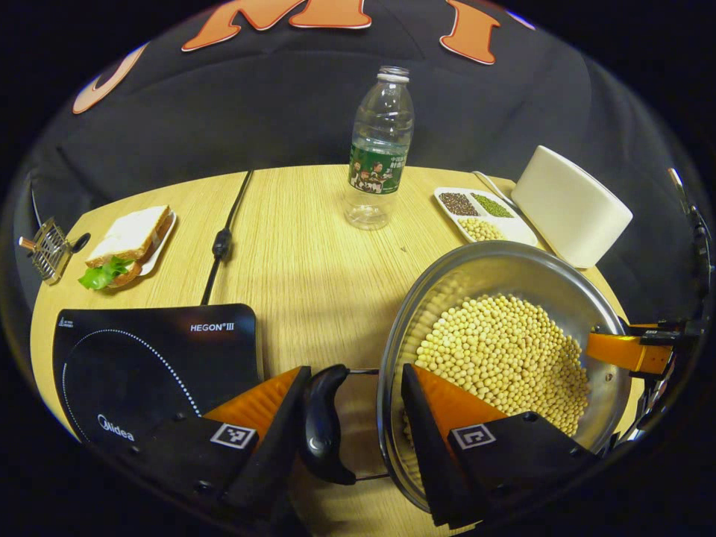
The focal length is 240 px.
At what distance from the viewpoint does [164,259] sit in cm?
22.3

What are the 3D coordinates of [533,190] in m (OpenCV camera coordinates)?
(0.359, -0.181, 0.358)

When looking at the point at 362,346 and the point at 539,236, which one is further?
the point at 539,236

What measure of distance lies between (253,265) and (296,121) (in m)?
0.341

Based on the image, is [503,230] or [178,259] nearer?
[178,259]

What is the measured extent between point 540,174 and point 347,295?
0.457 metres

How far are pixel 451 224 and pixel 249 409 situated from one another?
1.167ft

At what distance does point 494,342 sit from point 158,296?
0.344m

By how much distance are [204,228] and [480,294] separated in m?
0.344

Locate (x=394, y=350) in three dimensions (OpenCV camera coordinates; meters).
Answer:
(0.019, 0.050, 0.118)

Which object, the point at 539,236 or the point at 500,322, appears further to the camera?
the point at 539,236

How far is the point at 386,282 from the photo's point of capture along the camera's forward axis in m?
0.247

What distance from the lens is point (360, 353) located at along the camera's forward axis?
19.0 centimetres

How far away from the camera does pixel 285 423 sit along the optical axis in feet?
0.245

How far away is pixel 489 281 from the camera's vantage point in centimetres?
19.6

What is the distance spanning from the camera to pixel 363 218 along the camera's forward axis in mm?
288

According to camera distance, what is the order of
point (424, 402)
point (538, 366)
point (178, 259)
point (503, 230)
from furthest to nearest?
point (503, 230) > point (178, 259) > point (538, 366) > point (424, 402)

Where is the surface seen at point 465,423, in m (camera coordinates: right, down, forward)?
(0.044, 0.072, 0.069)

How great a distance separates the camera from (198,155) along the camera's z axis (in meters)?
0.357

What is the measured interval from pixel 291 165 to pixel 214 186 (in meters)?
0.172

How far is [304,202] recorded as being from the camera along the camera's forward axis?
0.328 metres

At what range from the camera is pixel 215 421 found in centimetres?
5.9

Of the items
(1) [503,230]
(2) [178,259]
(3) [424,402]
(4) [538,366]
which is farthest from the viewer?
(1) [503,230]
